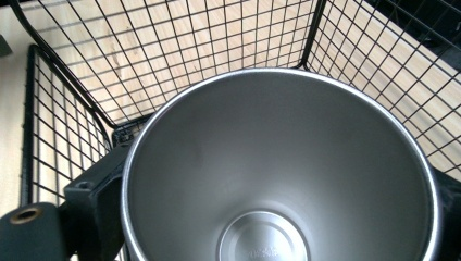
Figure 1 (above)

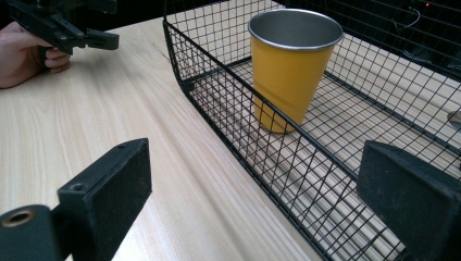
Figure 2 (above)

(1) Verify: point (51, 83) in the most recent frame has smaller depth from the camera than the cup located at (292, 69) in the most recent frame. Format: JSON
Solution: {"value": false}
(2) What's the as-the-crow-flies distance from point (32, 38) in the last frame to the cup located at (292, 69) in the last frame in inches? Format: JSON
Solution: {"value_in": 13.9}
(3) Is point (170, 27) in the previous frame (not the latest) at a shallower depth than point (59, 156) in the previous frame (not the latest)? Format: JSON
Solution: {"value": false}
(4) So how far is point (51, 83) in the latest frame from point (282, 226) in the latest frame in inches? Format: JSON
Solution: {"value_in": 15.8}
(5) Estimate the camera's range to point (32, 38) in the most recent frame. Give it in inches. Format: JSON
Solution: {"value_in": 12.6}
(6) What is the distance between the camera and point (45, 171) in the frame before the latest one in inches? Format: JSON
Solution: {"value_in": 7.9}
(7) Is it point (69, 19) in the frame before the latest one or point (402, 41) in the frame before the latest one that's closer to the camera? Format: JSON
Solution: {"value": "point (402, 41) in the frame before the latest one"}
